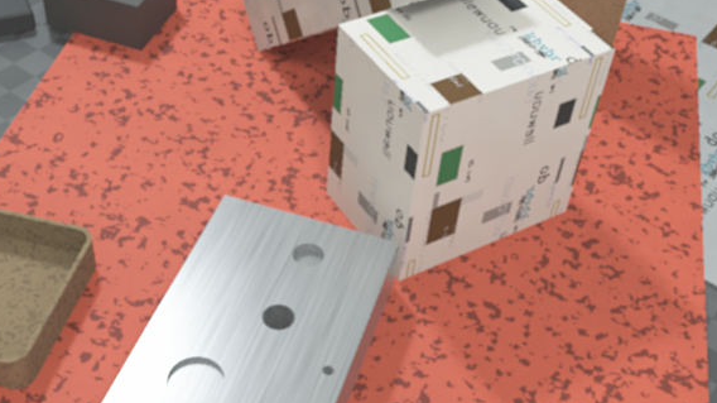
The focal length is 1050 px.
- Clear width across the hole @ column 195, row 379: 2.7 centimetres
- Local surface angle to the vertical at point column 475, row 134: 0 degrees
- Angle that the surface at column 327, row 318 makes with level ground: 0 degrees
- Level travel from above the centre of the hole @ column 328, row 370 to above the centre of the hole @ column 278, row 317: 4.0 centimetres
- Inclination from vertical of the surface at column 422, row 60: 90 degrees
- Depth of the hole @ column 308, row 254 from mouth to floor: 0.6 centimetres
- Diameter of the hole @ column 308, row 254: 1.7 centimetres
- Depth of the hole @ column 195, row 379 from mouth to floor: 0.3 centimetres
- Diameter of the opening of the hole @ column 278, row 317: 1.6 centimetres
